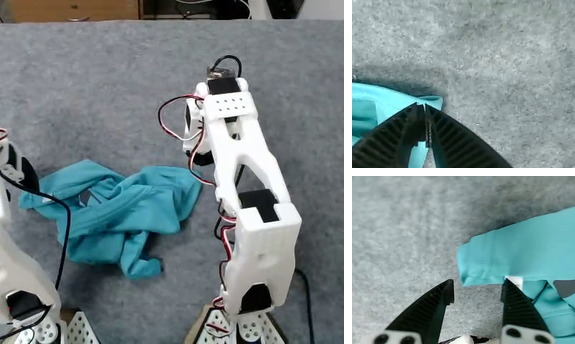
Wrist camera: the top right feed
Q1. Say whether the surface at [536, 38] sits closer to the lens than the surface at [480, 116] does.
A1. Yes.

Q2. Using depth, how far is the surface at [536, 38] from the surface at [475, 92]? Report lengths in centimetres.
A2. 4.5 cm.

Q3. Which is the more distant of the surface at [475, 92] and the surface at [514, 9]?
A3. The surface at [475, 92].

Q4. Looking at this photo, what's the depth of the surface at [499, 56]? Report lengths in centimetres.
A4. 14.8 cm.

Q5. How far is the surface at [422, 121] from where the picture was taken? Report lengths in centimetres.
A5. 12.3 cm.

